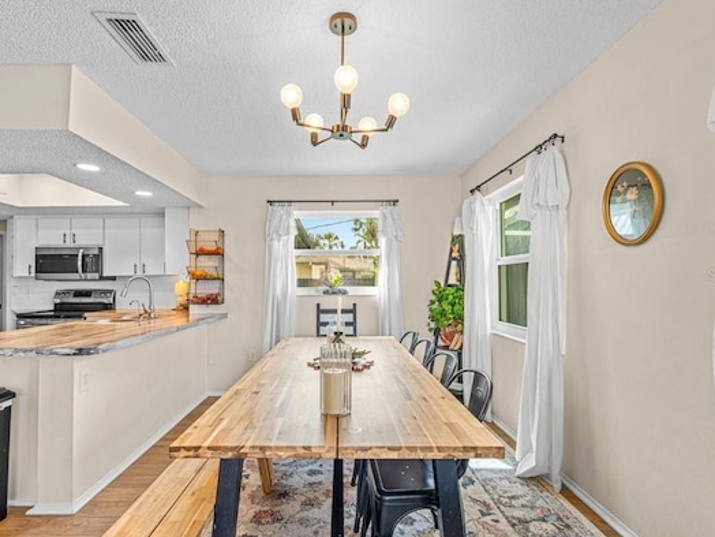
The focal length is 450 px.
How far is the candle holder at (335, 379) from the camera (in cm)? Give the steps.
Edge pixels: (335, 342), (335, 416)
True size ≈ 28.2 cm
Apparent size = 416 - 342 = 74 px
Distance from the camera = focal length · true size / apparent size = 450 · 28.2 / 74 = 171.5 cm
